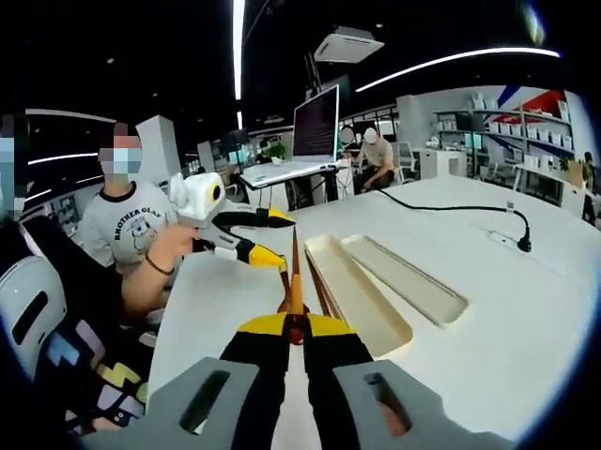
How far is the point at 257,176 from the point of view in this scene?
22.73 inches

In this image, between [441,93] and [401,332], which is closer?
[401,332]

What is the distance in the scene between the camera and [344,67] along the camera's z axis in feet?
10.032

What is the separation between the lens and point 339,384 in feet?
0.146

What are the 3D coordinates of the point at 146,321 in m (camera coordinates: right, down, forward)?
(-0.318, 0.204, 0.290)

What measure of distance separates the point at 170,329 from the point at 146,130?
187.64 inches

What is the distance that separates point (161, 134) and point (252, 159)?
2245 mm

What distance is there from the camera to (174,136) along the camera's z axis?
13.684 feet

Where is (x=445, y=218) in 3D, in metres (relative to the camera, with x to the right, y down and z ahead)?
(0.345, -0.013, 0.368)

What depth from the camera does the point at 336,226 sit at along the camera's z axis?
43.8cm

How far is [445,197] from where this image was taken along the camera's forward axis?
19.52 inches

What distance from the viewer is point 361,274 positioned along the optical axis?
9.61 inches

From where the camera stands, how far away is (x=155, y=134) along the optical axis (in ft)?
10.425

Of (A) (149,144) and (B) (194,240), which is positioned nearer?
(B) (194,240)

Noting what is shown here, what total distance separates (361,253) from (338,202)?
31.3 centimetres

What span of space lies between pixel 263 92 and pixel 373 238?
16.617 feet

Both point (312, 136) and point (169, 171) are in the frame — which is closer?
point (312, 136)

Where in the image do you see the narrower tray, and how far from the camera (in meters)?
(352, 291), 0.234 meters
